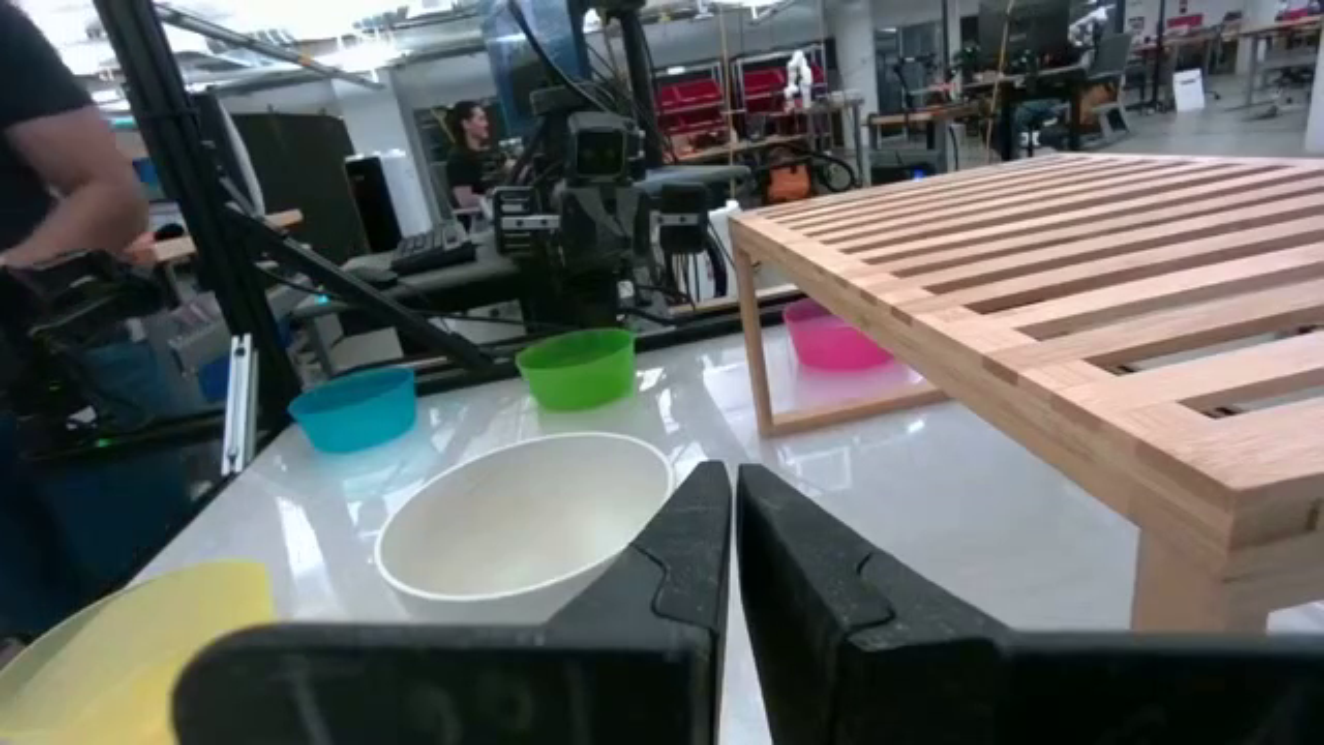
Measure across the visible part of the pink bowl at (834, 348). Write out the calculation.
Physical size ≈ 9.0 cm
Edges: (785, 317), (861, 367)
Size in pixels = √((861 - 785)² + (367 - 317)²) = 91 px
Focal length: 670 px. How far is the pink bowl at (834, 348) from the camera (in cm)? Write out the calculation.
Depth = focal length × physical size / size in pixels = 670 × 9.0 / 91 = 66.3 cm
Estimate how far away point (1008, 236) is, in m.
0.279
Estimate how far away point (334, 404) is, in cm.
72.6
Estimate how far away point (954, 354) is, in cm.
18.9
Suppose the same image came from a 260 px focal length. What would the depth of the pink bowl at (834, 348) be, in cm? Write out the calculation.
Depth = focal length × physical size / size in pixels = 260 × 9.0 / 91 = 25.7 cm
